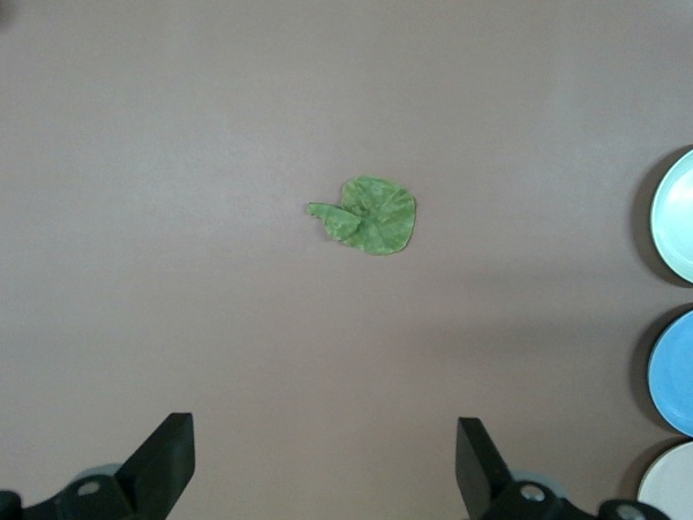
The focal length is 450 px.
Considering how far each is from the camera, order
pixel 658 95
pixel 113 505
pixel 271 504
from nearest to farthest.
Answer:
pixel 113 505, pixel 658 95, pixel 271 504

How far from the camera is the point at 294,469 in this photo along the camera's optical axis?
660 mm

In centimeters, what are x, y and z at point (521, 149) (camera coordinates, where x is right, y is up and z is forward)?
(24.1, 15.2, 61.1)

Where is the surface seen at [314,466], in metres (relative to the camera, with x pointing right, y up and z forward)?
(-0.048, -0.308, 0.658)

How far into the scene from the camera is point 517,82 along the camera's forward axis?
0.60 m

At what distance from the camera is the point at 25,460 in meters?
0.68

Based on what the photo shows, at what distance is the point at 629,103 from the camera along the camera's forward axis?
0.60 meters

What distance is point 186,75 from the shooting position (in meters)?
0.62

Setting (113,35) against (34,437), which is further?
(34,437)

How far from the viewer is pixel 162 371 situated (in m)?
0.66

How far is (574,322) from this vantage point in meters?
0.63

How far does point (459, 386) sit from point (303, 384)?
0.742 feet

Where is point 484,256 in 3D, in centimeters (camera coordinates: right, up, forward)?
(19.4, 0.5, 62.4)

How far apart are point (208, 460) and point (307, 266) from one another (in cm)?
33.0

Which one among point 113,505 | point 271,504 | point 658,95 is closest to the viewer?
point 113,505

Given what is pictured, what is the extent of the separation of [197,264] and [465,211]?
1.263 ft

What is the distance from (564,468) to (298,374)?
41.8 centimetres

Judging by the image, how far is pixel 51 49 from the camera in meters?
0.62

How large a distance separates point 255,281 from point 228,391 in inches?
6.62

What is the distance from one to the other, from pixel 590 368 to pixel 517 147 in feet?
1.09

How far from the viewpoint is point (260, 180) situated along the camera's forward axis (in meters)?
0.63
